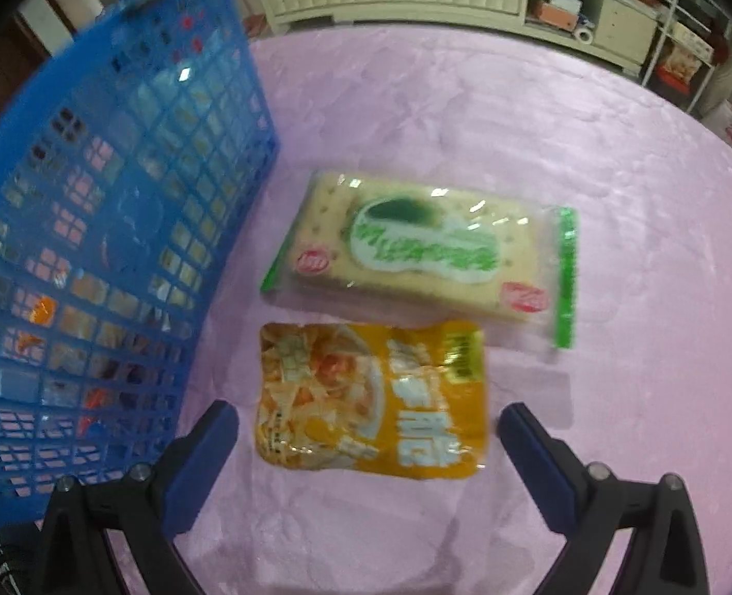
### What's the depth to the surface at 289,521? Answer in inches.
3.9 in.

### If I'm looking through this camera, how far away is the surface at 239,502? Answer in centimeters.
10.5 cm.

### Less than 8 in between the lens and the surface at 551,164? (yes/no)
Yes.

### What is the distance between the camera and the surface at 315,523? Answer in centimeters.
9.9 cm.

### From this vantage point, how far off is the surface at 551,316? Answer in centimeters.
11.1 cm.

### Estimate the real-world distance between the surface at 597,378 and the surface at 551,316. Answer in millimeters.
34 mm.

